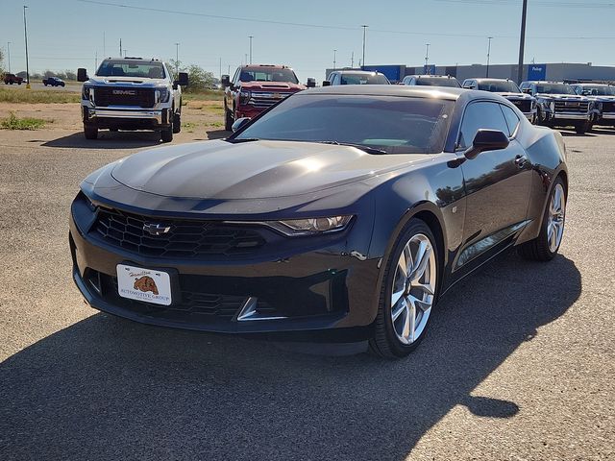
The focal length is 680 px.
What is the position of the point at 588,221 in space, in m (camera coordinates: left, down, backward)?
(-3.14, -0.10, -7.61)

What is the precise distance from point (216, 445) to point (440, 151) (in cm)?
237

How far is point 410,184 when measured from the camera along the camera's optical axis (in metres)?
3.60

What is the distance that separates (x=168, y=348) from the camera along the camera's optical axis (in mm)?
3697

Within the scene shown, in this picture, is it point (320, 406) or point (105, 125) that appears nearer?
point (320, 406)

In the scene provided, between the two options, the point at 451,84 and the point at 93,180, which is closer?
the point at 93,180

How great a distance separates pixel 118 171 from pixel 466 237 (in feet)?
7.02

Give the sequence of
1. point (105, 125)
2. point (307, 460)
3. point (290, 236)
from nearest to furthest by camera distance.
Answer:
point (307, 460) → point (290, 236) → point (105, 125)

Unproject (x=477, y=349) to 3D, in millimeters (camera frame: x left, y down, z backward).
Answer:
(-953, 667, -3830)

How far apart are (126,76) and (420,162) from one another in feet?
45.0

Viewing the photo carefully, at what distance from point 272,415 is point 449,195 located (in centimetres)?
172

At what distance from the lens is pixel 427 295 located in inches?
152

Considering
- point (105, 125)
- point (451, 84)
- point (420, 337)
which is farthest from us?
point (451, 84)

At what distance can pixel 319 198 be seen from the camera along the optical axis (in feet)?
10.6

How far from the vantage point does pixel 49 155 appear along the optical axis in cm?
1259

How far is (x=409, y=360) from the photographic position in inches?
143

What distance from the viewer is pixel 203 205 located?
10.5 ft

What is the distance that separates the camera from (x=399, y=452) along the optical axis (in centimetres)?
269

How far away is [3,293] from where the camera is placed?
4.58 metres

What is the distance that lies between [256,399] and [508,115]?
349cm

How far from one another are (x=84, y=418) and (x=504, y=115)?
3.98 meters

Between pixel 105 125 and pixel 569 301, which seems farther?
pixel 105 125

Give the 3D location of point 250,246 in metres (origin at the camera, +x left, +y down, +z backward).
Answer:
(0.26, 0.07, -3.12)
